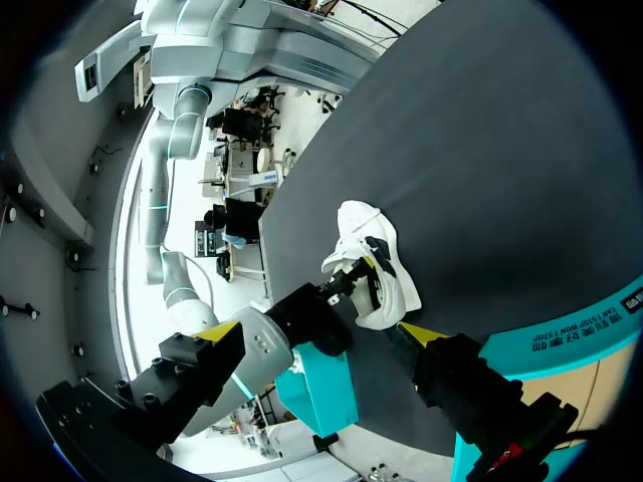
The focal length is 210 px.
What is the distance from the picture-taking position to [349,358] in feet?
1.793

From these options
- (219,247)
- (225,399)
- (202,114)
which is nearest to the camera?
(225,399)

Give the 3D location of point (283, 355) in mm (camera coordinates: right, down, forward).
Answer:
(-41, 126, 218)

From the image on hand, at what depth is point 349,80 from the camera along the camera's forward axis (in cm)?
67.8

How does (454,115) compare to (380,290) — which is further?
(380,290)

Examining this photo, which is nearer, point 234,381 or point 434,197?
point 234,381

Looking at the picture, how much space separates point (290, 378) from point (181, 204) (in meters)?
3.381

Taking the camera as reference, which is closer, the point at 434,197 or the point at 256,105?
the point at 434,197

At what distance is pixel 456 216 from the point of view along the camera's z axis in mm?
294

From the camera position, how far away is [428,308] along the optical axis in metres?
0.343

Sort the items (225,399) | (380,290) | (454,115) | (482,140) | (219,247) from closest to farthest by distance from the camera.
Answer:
(225,399) → (482,140) → (454,115) → (380,290) → (219,247)

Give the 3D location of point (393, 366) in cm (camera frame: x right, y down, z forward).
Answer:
(16.8, 27.3, 40.8)

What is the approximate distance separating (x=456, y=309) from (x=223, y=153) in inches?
159.98

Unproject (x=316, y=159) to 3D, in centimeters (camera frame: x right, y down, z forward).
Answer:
(-0.8, -28.5, 65.4)

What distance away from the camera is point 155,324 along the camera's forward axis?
7.517 feet

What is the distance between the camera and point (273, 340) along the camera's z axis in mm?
216

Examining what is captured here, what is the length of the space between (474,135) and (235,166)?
3620 mm

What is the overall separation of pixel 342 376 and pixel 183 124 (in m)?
0.851

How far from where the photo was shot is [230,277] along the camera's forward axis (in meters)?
2.671

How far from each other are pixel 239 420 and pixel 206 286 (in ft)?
7.354

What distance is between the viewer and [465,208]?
278 mm

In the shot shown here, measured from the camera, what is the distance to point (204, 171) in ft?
10.835

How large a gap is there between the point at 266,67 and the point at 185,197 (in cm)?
326.1
